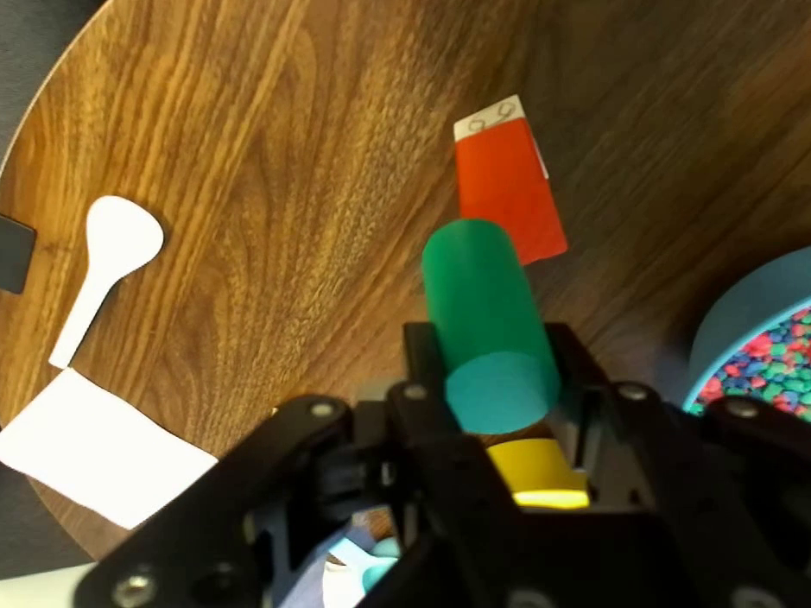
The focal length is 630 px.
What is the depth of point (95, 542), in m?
0.521
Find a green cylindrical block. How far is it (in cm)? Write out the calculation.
Location: (482, 311)
Edges: (438, 340), (537, 309)
Span in the image = sqrt((537 - 438)**2 + (340 - 309)**2) = 104 px
True span ~ 2.6 cm
Distance from the camera = focal length * true span / span in the image = 630 * 2.6 / 104 = 15.8 cm
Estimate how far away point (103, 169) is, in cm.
31.3
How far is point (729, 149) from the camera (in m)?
0.285
